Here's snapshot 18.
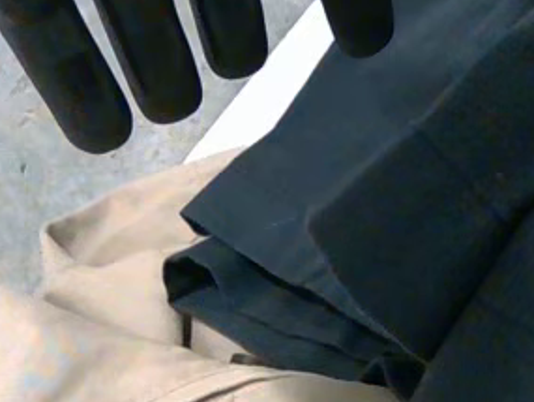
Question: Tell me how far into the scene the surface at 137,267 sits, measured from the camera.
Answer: 34.0 cm

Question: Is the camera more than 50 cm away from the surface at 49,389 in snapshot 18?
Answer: No

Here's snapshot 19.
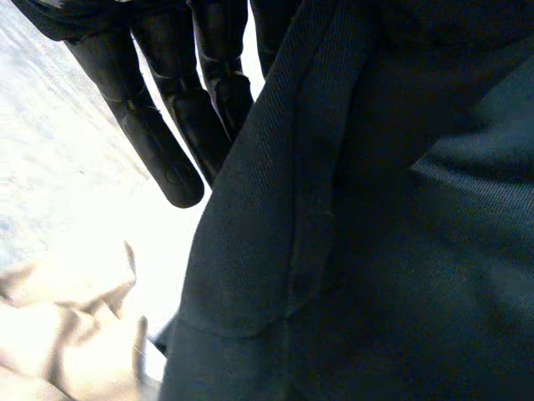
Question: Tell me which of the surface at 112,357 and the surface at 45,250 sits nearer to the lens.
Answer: The surface at 112,357

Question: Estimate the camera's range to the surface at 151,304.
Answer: 28.2 cm

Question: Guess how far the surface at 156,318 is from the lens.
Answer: 26.5 cm

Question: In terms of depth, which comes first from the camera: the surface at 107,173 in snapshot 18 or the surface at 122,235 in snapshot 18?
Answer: The surface at 122,235 in snapshot 18

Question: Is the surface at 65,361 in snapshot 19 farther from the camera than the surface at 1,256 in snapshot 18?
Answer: No

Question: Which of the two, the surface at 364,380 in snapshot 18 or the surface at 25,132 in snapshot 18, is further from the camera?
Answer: The surface at 25,132 in snapshot 18

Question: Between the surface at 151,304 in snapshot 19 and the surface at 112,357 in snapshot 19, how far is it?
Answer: 6.3 cm

